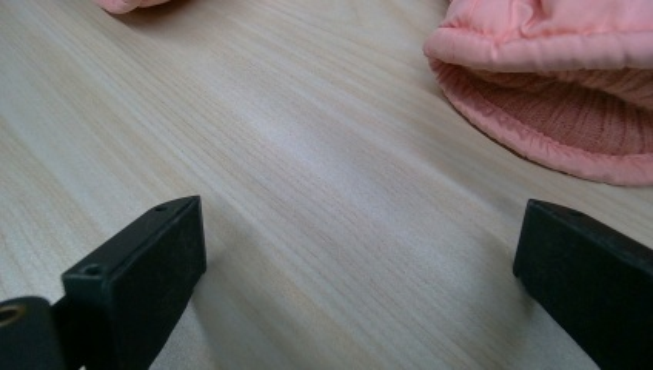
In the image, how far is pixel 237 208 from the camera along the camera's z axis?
10.7 cm

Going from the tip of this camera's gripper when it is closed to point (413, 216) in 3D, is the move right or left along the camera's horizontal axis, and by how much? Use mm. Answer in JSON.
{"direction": "right", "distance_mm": 19}

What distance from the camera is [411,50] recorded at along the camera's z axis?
0.139 meters

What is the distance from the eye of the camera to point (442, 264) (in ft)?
0.323

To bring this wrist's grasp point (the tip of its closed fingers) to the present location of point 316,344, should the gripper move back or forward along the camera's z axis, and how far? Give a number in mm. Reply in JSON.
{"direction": "back", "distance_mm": 23}

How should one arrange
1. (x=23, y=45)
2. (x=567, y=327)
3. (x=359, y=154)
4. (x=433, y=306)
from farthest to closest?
(x=23, y=45), (x=359, y=154), (x=433, y=306), (x=567, y=327)

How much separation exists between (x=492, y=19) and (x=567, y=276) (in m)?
0.069

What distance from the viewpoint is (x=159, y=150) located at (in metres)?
0.118

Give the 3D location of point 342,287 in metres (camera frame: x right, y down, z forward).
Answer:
(0.005, 0.029, 0.096)

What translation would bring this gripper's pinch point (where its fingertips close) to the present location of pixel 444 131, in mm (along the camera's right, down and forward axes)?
(34, -28, 8)

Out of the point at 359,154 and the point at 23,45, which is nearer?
the point at 359,154

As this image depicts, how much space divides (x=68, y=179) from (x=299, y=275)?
0.086 m

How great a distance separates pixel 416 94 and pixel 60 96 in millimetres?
139

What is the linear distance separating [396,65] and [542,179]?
68 mm

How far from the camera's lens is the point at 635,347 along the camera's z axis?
5.7cm

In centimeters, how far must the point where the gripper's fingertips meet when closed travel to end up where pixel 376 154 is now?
2.1

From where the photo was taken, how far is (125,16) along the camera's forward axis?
5.98 inches

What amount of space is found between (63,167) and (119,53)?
0.183ft

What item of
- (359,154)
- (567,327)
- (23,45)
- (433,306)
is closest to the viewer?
(567,327)

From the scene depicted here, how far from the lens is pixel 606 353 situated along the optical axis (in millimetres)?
62

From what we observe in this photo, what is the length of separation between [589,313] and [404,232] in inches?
1.89

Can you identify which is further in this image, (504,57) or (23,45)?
(23,45)

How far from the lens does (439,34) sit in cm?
10.3

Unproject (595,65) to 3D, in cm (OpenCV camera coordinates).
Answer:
(6.3, -2.8, 7.7)

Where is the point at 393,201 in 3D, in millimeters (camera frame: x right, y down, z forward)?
(22, 5, 108)

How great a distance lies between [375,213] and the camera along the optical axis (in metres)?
0.106
